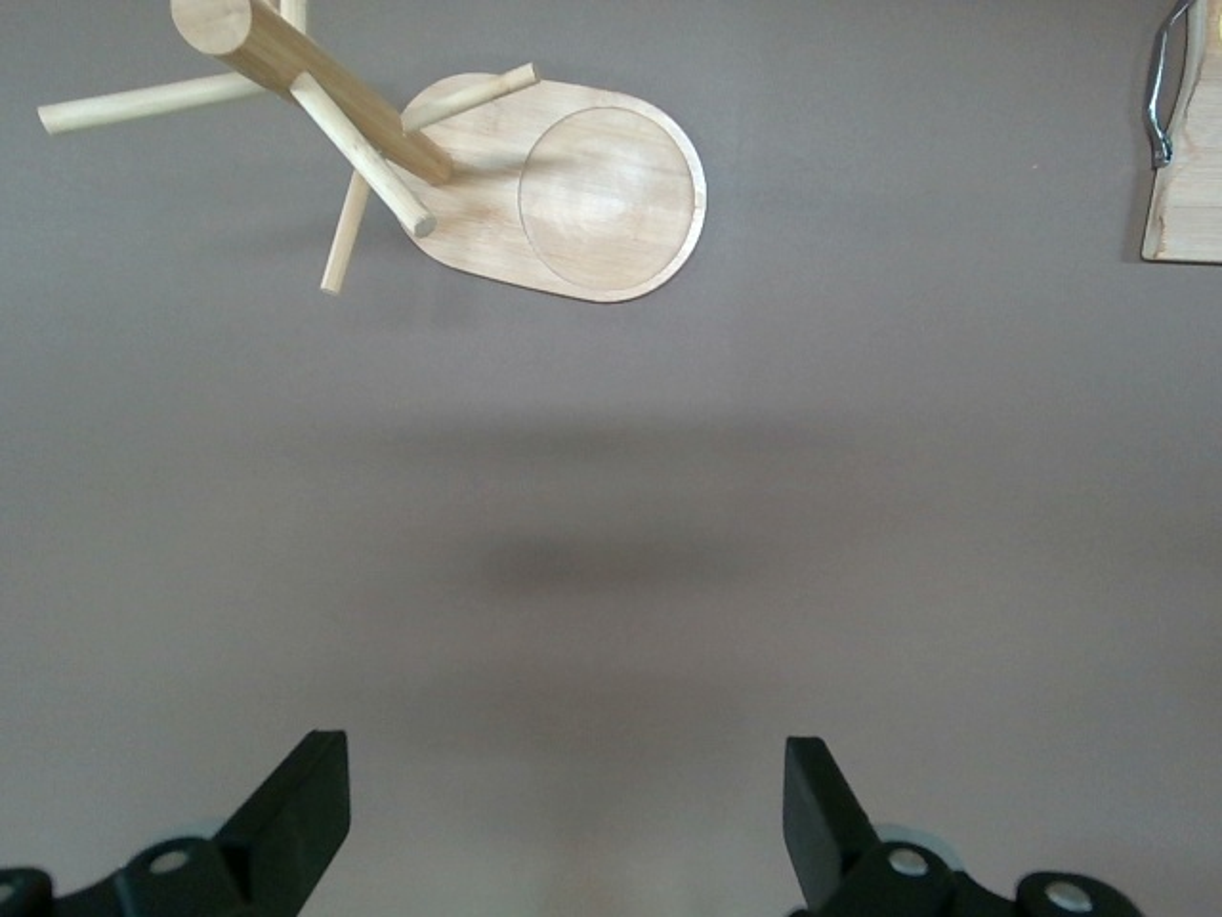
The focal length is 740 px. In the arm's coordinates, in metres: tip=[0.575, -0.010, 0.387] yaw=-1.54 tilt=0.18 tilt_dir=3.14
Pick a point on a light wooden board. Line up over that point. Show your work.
Light wooden board: at (575, 195)
Where the gripper would land: (605, 412)
Gap right in the picture ≈ -0.017 m
Gap up in the picture ≈ 0.151 m
Picture right, in the arm's axes = (cos(yaw), sin(yaw)) = (cos(-1.54), sin(-1.54)) = (0.031, -1.000)
Picture up, in the arm's axes = (-sin(yaw), cos(yaw)) = (1.000, 0.031)
Move = gap right × picture right + gap up × picture up = -0.017 × (0.031, -1.000) + 0.151 × (1.000, 0.031) = (0.150, 0.022) m
New position = tip + move = (0.575, -0.010) + (0.150, 0.022) = (0.725, 0.012) m
Length of the move = √(0.150² + 0.022²) = 0.152 m
Lined up before moving (within 0.02 m)? 0.152 ≥ 0.02, so no
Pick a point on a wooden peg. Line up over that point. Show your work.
Wooden peg: at (243, 33)
Where the gripper would land: (605, 412)
Gap right in the picture ≈ -0.102 m
Gap up in the picture ≈ 0.174 m
Picture right, in the arm's axes = (cos(yaw), sin(yaw)) = (cos(-1.54), sin(-1.54)) = (0.031, -1.000)
Picture up, in the arm's axes = (-sin(yaw), cos(yaw)) = (1.000, 0.031)
Move = gap right × picture right + gap up × picture up = -0.102 × (0.031, -1.000) + 0.174 × (1.000, 0.031) = (0.171, 0.107) m
New position = tip + move = (0.575, -0.010) + (0.171, 0.107) = (0.746, 0.097) m
Length of the move = √(0.171² + 0.107²) = 0.202 m
Lined up before moving (within 0.02 m)? 0.202 ≥ 0.02, so no
